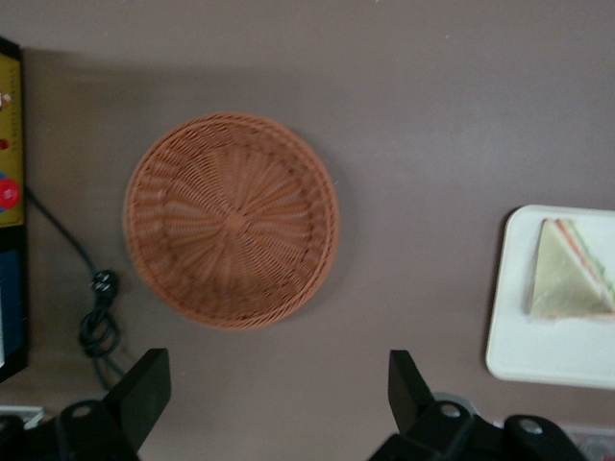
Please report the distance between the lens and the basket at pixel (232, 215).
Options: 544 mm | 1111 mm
544 mm
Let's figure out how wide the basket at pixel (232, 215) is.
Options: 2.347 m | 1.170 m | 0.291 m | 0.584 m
0.291 m
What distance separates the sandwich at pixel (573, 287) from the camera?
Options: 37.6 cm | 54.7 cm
54.7 cm
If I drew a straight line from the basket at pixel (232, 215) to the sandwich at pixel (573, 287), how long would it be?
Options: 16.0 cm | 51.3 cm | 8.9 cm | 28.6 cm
51.3 cm
